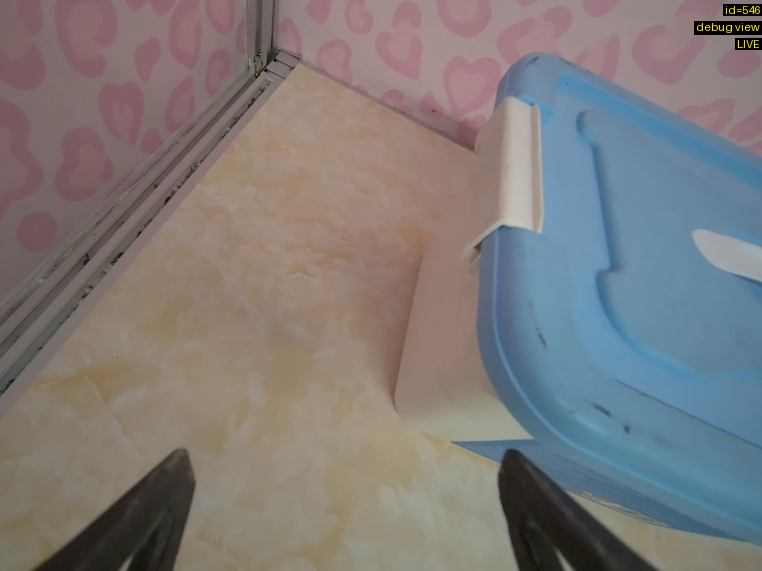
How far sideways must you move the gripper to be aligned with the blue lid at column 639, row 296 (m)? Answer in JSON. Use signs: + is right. {"right_m": 0.130}
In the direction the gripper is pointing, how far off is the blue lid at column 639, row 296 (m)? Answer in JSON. {"result_m": 0.059}
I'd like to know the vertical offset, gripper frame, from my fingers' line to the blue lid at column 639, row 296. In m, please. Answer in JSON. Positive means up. {"up_m": 0.021}
